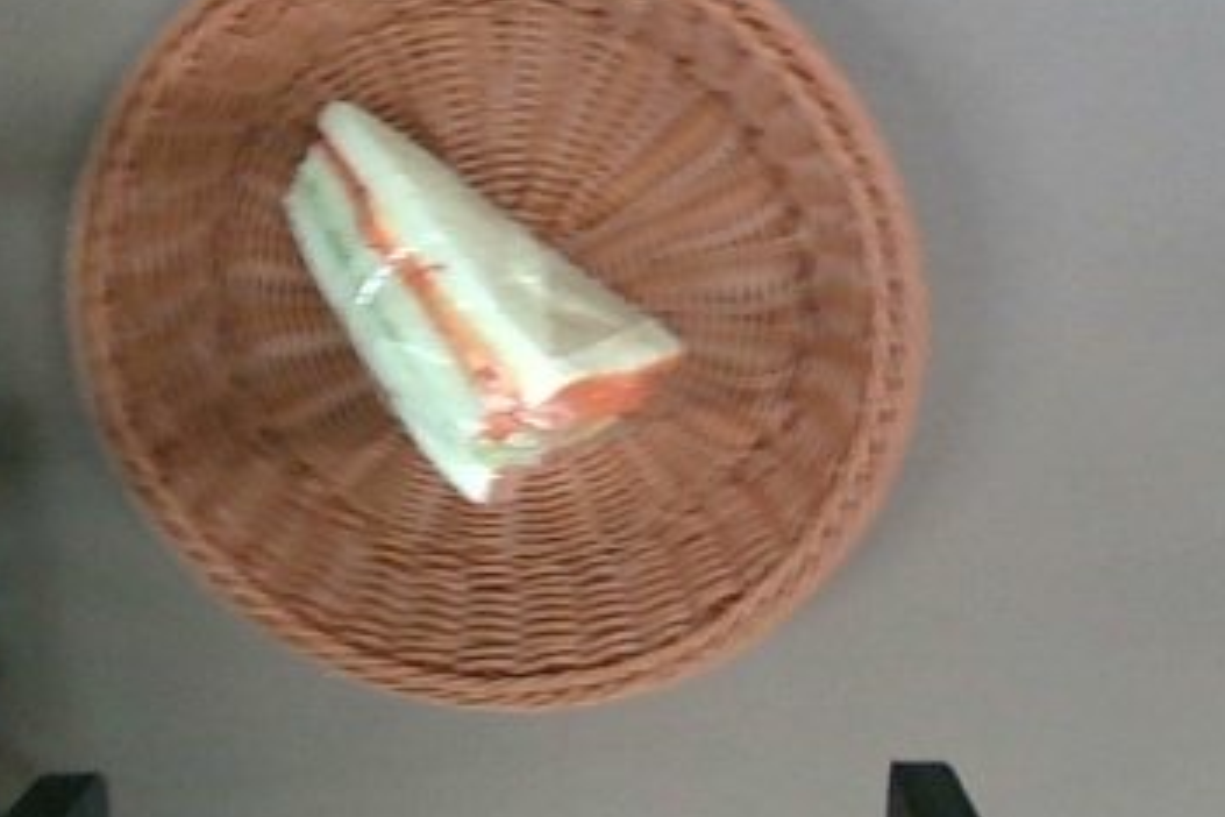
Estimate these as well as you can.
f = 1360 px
[request] If a label said the basket seen at 752,92 is longer than the sandwich, would the label be inaccurate?
[reply] no
[request] If an opening were sized for the sandwich but the basket seen at 752,92 needed to pass through, would it be too wide or too narrow?
[reply] too narrow
